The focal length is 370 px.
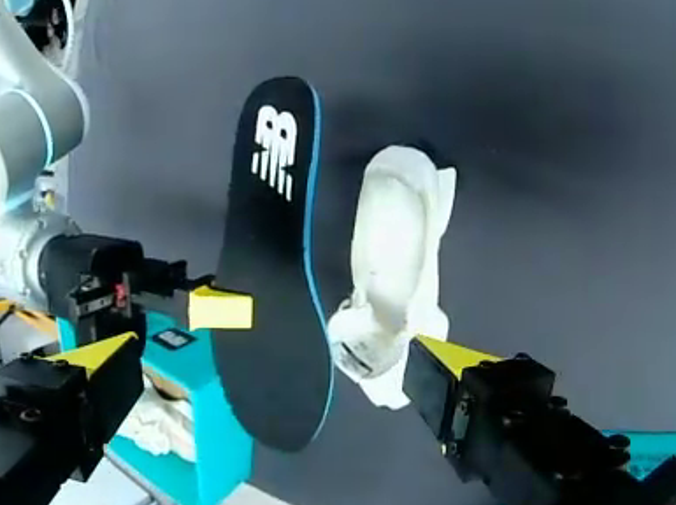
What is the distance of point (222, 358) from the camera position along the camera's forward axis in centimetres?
25.1

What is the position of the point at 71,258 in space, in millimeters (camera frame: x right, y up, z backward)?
(-201, -11, -231)

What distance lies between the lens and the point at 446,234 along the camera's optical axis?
396 mm

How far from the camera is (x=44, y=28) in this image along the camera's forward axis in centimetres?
153.0

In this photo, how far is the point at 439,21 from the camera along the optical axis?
34.7cm

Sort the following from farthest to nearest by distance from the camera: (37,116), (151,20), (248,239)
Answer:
(151,20), (37,116), (248,239)

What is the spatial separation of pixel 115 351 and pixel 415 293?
0.256m

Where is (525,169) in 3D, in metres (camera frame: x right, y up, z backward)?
(0.201, 0.079, -0.350)

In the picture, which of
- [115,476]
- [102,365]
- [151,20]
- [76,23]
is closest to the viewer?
[102,365]

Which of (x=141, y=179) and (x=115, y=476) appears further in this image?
(x=115, y=476)

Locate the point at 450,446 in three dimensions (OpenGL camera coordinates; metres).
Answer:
(0.028, -0.046, -0.077)

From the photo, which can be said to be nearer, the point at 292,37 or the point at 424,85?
the point at 424,85

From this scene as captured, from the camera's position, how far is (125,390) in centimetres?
9.1

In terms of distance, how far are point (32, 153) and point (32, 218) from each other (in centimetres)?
6.9

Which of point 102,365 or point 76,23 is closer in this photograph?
point 102,365

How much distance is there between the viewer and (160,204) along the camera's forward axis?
0.553 m

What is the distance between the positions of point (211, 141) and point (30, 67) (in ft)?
0.909

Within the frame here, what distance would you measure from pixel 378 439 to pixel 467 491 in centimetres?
17.0

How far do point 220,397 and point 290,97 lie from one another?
39.3 centimetres

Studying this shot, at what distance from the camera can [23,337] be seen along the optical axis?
2.177 metres

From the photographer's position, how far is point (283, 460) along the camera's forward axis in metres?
0.554

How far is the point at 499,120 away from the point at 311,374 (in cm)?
30.8

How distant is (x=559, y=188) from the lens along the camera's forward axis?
1.116ft
